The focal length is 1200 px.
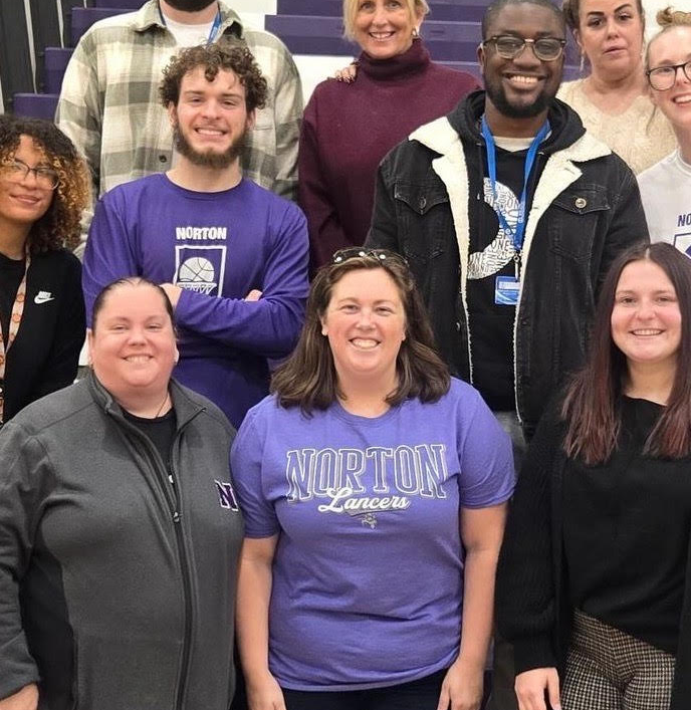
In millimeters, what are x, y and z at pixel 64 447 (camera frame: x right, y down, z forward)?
(-386, 127, 1655)

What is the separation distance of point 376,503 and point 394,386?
19 centimetres

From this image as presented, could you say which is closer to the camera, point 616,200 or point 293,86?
point 616,200

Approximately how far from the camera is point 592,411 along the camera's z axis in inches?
67.0

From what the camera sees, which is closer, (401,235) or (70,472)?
(70,472)

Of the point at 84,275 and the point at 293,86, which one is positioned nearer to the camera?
the point at 84,275

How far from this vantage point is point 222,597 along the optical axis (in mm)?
1715

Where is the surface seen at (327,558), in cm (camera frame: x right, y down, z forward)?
(-3, 30, 177)

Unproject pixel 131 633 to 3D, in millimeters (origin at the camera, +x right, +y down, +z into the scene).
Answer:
(-291, 378, 1639)

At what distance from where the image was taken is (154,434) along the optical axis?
172cm

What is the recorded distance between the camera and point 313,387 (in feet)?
5.99

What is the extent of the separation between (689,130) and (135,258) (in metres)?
0.94

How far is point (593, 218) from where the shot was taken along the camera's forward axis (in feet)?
6.28

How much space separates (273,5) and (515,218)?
96.9 inches

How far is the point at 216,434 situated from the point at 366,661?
40cm

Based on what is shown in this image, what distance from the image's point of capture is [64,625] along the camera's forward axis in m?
1.64

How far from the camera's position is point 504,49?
6.39 feet

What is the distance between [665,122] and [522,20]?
415 mm

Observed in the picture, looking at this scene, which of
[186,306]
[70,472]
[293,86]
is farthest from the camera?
[293,86]

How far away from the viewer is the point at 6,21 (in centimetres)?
351

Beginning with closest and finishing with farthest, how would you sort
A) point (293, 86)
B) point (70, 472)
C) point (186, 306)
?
point (70, 472) < point (186, 306) < point (293, 86)

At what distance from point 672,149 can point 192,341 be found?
93 centimetres

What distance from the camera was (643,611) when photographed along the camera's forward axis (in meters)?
1.69
